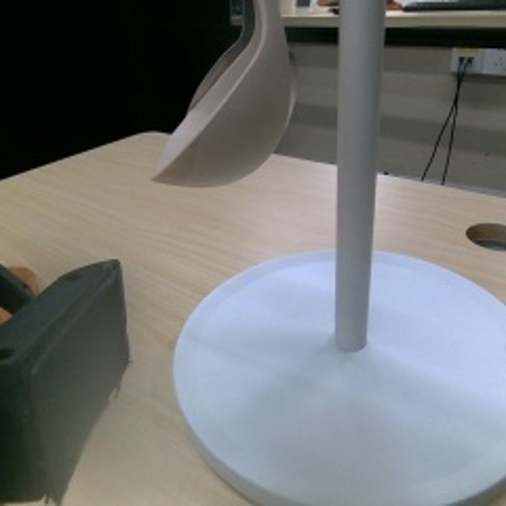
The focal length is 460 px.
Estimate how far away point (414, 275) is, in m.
0.326
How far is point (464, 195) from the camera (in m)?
0.462
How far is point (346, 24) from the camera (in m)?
0.183
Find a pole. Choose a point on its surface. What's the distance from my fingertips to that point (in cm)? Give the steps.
Where the fingertips would meet: pixel (310, 278), depth ≈ 11.2 cm
Pole: pixel (359, 167), depth ≈ 21.0 cm
Forward = object depth - fingertip depth = 21.0 - 11.2 = 9.8 cm
Right of the fingertips ≈ 3.0 cm
Down from the fingertips ≈ -4.5 cm
Straight-line distance = sqrt(forward^2 + right^2 + down^2) = sqrt(9.8^2 + 3.0^2 + (-4.5)^2) = 11.2 cm
